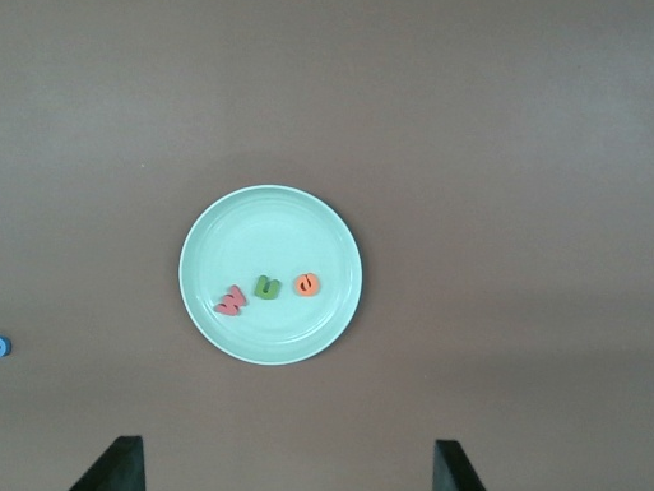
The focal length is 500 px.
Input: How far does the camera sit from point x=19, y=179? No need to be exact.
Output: about 55 centimetres
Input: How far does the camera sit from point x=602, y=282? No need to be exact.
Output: about 55 centimetres
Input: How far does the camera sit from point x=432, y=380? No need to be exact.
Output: about 57 centimetres
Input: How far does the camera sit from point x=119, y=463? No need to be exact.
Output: about 13 centimetres
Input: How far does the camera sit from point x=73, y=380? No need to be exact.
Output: about 58 centimetres
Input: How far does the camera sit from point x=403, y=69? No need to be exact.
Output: about 53 centimetres
